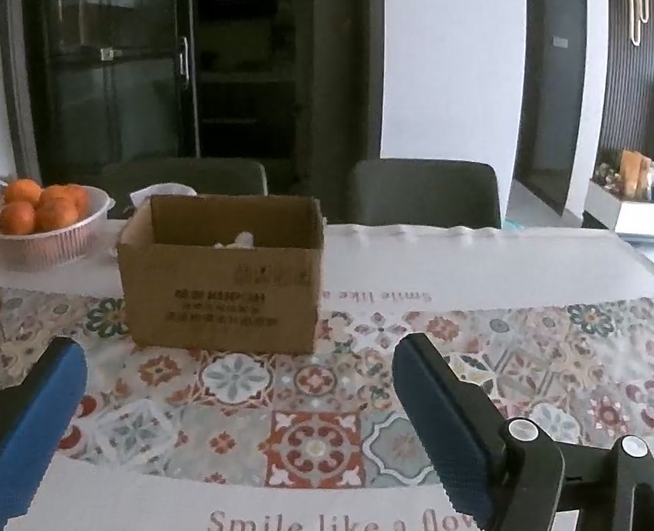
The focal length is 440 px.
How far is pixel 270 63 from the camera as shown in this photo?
1.671 meters

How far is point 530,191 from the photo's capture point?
3.516 m

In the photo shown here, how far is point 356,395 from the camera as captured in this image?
19.22 inches

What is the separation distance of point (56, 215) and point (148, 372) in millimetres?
344

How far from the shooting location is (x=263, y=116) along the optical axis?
1778mm

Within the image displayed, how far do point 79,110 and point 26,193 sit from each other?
113.7 cm

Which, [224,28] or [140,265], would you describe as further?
[224,28]

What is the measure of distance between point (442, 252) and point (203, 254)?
49.7 centimetres

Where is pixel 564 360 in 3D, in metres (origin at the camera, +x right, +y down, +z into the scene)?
(0.336, 0.137, 0.541)

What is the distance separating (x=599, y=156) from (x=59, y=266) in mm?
3073

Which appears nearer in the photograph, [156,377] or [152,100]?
[156,377]

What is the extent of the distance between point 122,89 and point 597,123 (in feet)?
9.335

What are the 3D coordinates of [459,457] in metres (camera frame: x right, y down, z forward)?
(0.031, 0.042, 0.088)

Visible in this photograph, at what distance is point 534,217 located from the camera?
2.999 meters

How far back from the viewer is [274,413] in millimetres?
453

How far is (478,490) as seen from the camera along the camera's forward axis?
7.8cm

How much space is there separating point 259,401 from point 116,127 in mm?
1595

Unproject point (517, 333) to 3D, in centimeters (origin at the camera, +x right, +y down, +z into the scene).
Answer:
(28.0, 10.2, 59.6)

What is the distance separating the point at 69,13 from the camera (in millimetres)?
1371

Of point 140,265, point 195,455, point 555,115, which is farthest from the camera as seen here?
point 555,115

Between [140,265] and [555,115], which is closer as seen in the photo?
[140,265]

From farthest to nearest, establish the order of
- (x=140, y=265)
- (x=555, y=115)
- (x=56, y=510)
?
(x=555, y=115) → (x=140, y=265) → (x=56, y=510)

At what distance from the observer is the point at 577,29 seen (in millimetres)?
2458
